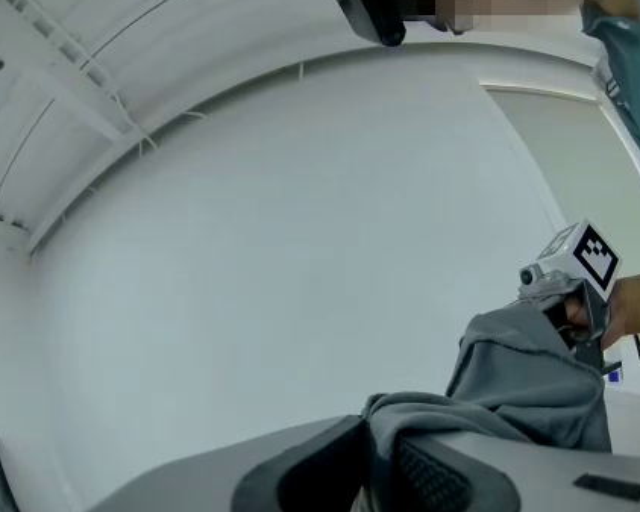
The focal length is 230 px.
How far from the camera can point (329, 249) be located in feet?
2.852

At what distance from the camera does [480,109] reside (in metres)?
0.909

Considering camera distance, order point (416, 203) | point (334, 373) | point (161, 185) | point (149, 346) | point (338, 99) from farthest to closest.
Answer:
point (161, 185) > point (338, 99) > point (149, 346) > point (416, 203) > point (334, 373)

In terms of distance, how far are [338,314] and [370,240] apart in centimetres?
29.9

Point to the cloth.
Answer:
[531,377]

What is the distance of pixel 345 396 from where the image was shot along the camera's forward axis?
2.272ft

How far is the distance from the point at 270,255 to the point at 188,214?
53.9 cm

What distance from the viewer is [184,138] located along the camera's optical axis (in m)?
1.319

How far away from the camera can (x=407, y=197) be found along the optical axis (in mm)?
856

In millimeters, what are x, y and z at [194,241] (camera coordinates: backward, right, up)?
(-1049, -586, 80)

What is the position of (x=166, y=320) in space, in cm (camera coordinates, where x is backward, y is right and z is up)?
(-97.1, -73.0, -27.3)

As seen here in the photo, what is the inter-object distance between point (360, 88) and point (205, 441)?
1832mm

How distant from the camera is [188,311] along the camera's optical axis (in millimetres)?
950

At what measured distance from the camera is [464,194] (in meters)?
0.803

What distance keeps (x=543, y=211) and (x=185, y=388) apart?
1727mm

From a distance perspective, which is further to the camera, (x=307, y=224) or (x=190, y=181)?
(x=190, y=181)

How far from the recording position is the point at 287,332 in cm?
81.5

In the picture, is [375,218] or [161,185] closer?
[375,218]
